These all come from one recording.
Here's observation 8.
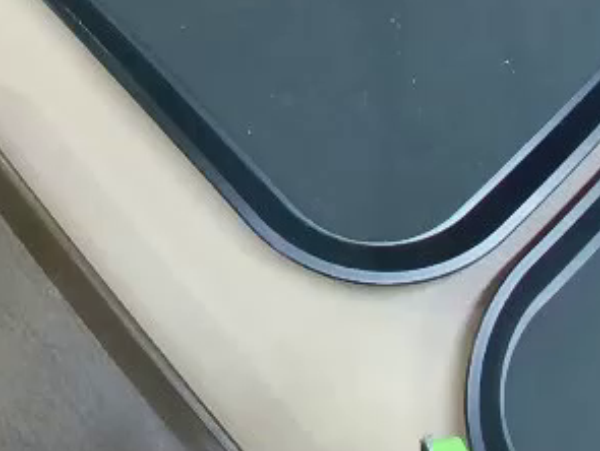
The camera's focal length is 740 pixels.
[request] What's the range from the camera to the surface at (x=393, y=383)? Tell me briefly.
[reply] Depth: 23.9 centimeters.
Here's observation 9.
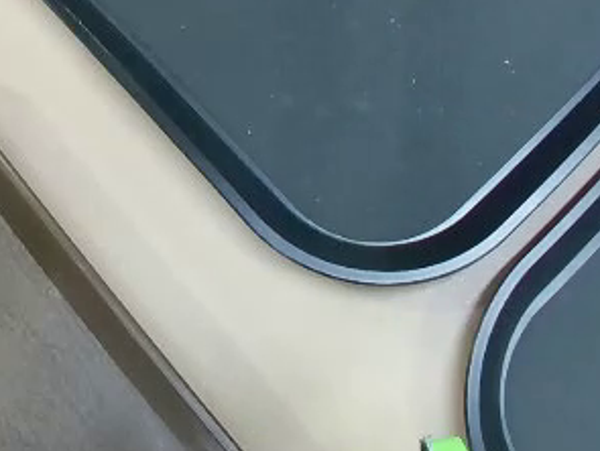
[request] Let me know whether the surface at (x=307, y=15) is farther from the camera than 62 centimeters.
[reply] No
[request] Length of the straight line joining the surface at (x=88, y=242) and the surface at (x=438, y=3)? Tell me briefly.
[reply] About 15.2 centimeters, straight-line.
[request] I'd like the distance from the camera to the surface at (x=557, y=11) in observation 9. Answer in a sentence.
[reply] The depth is 25.8 centimeters.
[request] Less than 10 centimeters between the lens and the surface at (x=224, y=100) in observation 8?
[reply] No
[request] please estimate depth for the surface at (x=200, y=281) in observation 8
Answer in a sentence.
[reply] I'd say 24.6 centimeters.
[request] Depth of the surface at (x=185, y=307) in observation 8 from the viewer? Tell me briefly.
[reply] About 24.4 centimeters.
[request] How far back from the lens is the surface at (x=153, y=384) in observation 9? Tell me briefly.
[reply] About 23.7 centimeters from the camera.
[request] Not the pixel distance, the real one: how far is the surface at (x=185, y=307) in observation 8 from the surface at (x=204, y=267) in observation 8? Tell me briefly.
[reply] Somewhere around 1.5 centimeters.
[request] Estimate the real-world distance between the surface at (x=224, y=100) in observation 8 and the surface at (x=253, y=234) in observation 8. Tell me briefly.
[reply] Just about 4.8 centimeters.
